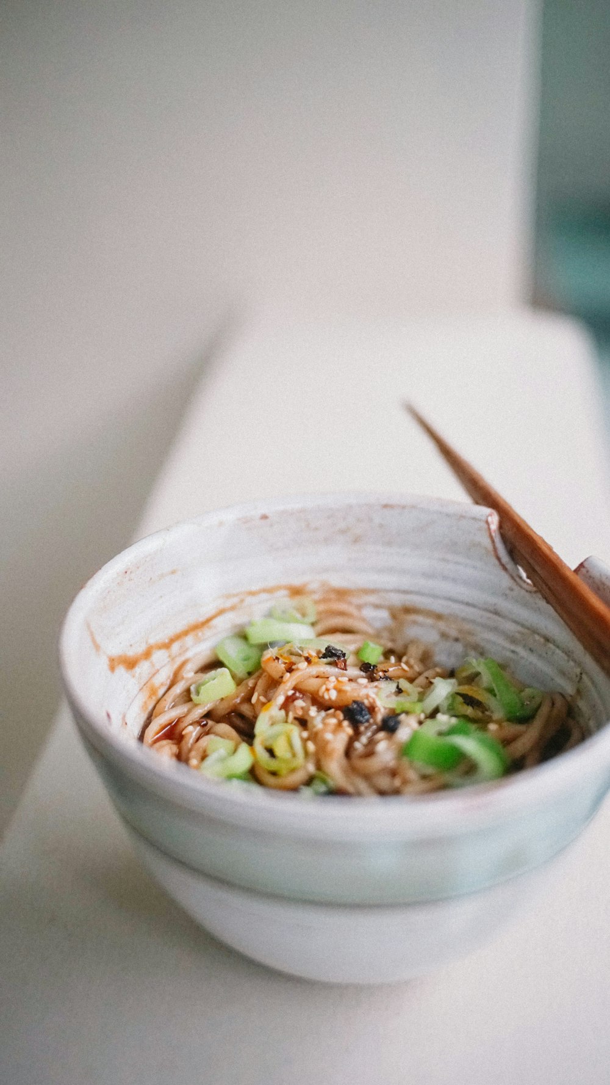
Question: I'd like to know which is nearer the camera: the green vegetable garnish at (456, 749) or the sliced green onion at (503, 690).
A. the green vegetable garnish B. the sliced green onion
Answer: A

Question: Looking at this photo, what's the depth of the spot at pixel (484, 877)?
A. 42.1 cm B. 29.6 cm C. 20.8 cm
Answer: C

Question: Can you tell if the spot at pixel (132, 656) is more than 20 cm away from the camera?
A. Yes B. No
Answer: A

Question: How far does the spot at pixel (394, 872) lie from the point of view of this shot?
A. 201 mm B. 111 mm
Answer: A

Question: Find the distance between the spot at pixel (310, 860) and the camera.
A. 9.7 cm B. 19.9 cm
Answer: B

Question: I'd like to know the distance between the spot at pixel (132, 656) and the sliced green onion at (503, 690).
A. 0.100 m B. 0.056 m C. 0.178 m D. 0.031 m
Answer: A

